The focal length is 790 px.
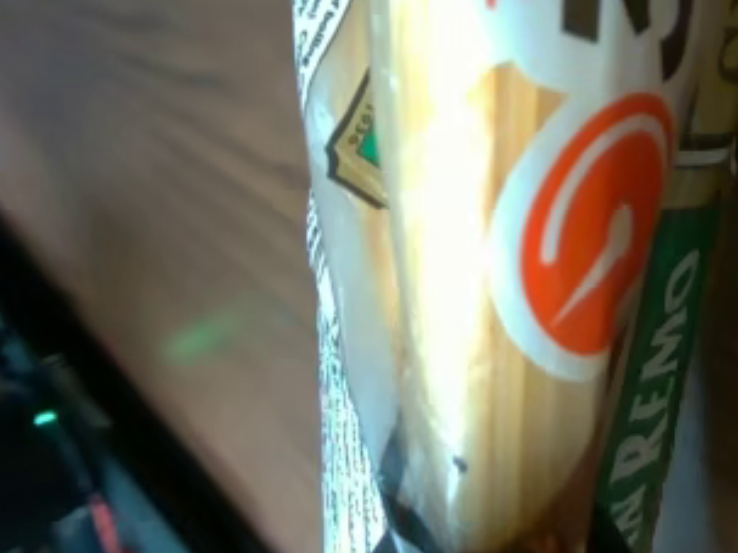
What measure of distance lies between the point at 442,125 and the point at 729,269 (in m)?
0.093

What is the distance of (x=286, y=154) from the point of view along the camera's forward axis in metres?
0.217

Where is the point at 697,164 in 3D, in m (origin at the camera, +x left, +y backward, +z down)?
(-0.041, -0.094, -0.014)

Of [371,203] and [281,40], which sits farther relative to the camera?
[281,40]

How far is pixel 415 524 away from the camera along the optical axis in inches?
2.73

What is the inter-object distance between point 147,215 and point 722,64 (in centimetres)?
24.1

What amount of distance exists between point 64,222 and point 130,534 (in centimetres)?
14.7

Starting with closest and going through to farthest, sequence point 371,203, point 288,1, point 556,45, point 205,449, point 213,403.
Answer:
point 556,45, point 371,203, point 288,1, point 213,403, point 205,449

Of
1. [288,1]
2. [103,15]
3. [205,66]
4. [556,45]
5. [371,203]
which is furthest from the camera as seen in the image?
[103,15]

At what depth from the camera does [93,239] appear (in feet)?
1.148

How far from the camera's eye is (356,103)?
4.21 inches

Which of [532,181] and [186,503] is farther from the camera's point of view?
[186,503]

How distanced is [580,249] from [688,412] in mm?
108

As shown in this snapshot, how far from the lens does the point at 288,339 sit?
0.261 m

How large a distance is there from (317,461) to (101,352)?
16.2cm

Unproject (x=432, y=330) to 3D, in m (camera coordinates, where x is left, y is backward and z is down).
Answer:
(-0.005, -0.063, 0.004)

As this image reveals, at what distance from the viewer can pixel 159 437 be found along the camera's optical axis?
0.381 metres

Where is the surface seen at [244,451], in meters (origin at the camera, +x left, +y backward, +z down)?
(0.048, -0.327, 0.069)

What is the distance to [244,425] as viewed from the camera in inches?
12.47

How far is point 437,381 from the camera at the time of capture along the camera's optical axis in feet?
0.207

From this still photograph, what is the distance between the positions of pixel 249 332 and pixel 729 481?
172mm

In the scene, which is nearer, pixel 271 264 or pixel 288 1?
pixel 288 1

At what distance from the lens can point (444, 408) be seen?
63 millimetres
